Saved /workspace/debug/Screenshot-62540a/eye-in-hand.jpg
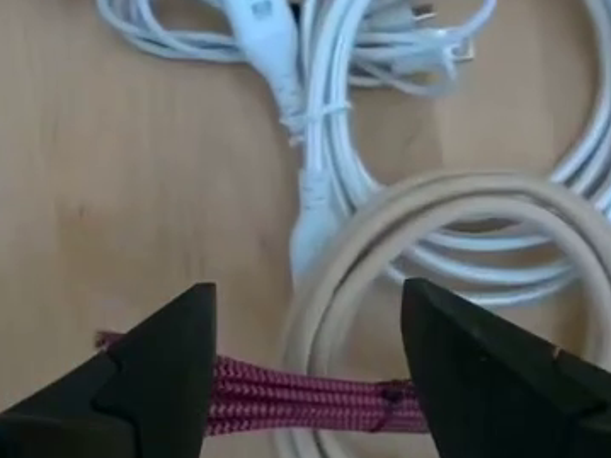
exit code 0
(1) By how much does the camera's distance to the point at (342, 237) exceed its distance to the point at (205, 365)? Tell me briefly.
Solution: Roughly 0.085 meters farther from the camera.
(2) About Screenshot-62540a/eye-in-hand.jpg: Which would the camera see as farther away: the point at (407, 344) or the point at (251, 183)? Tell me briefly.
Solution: It's the point at (251, 183).
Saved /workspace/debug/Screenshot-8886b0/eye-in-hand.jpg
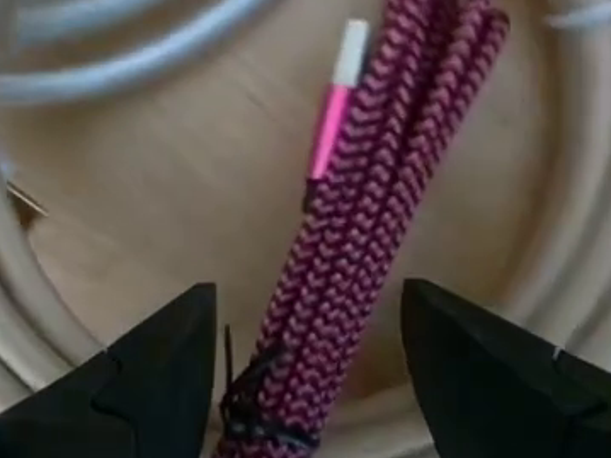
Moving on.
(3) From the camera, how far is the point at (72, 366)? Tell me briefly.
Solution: Close to 0.101 meters.
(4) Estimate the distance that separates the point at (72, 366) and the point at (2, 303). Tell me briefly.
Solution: Approximately 0.017 meters.
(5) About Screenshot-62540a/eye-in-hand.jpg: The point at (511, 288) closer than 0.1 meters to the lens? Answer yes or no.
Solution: no
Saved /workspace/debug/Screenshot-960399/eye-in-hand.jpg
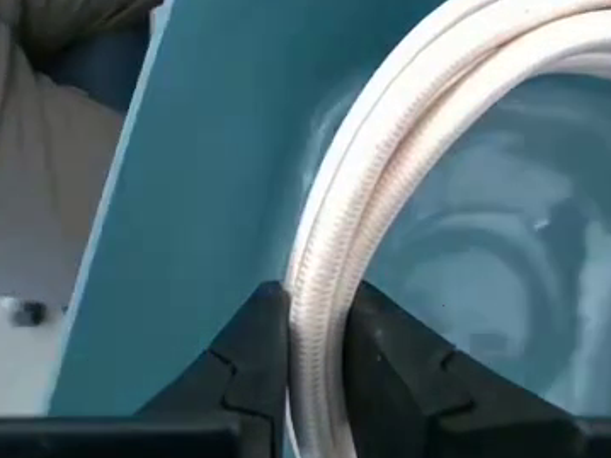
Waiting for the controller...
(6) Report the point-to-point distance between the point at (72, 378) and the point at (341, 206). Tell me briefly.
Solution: Straight line: 0.086 meters.
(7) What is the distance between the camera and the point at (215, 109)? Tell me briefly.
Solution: Roughly 0.171 meters from the viewpoint.
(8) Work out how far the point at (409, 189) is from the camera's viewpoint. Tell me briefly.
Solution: I'd estimate 0.094 meters.
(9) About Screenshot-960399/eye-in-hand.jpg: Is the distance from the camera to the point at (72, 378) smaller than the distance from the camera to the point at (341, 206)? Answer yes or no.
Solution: no
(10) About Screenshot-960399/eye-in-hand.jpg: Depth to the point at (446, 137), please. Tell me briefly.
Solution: 0.093 meters, roughly.
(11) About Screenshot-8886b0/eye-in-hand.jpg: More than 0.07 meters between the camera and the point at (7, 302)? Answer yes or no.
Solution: yes
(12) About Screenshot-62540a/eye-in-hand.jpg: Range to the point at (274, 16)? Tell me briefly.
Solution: Its depth is about 0.169 meters.
